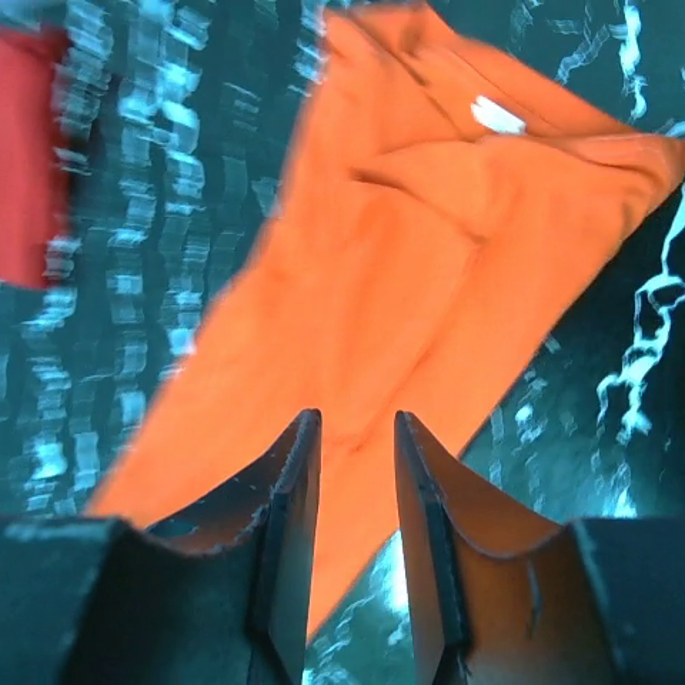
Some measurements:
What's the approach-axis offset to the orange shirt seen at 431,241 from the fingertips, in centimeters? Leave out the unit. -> 16.9
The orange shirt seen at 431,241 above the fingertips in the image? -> yes
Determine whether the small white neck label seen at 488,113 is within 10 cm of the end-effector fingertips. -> no
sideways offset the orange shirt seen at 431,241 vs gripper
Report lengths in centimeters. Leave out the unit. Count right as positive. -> +4.2
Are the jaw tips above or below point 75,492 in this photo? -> above
